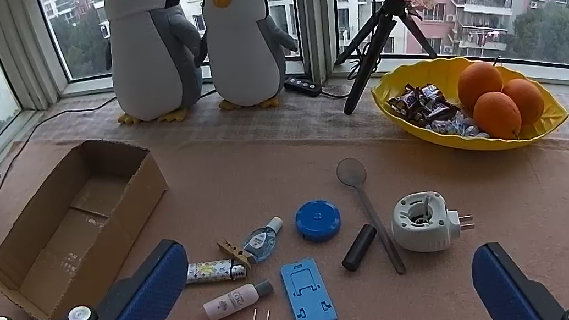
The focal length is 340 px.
(1) To guard the black cylinder located at x=359, y=247 against a sideways collision with the patterned tube, on which side of the black cylinder located at x=359, y=247 should a bumper go, right or left?
A: right
B: left
Solution: B
(2) Going left to right through the image, is the clothespin the first of the clothespin and the black cylinder located at x=359, y=247 you would count?
A: no
B: yes
Solution: B
(3) If a robot asked for the leftmost of the blue round lid and the patterned tube picked the blue round lid, did it make a mistake?
A: no
B: yes
Solution: B
(4) Viewing this photo on a small screen that starts at the top and scrolls down, which of the blue round lid or the patterned tube comes into view first?
A: the patterned tube
B: the blue round lid
Solution: B
